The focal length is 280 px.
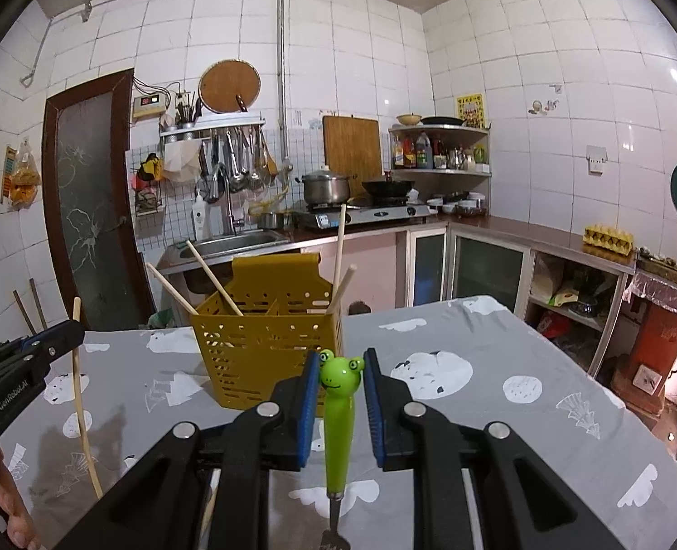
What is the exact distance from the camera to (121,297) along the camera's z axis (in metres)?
1.302

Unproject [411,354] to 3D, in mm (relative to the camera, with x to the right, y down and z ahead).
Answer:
(105, 113, 380)

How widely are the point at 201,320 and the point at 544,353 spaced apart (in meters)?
0.467

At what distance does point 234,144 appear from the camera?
1344 millimetres

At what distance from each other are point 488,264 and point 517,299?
25.2 centimetres

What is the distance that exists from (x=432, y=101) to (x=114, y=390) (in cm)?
263.8

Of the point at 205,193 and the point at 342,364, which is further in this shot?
the point at 205,193

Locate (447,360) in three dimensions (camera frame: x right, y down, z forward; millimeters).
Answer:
(153, 119, 357)

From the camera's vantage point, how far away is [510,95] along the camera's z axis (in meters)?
1.368

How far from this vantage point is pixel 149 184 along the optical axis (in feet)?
3.782

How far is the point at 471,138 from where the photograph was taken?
1709mm

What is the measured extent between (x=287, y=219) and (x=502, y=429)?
158.2 centimetres

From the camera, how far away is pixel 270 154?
1.524 m

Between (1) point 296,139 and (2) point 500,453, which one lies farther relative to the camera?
(1) point 296,139

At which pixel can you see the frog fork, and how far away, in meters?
(337,422), 0.107 meters

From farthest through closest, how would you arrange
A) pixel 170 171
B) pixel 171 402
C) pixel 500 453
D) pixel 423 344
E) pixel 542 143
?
pixel 542 143, pixel 170 171, pixel 423 344, pixel 171 402, pixel 500 453

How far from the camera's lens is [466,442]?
62 millimetres

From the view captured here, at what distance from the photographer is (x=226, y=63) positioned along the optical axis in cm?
119.6
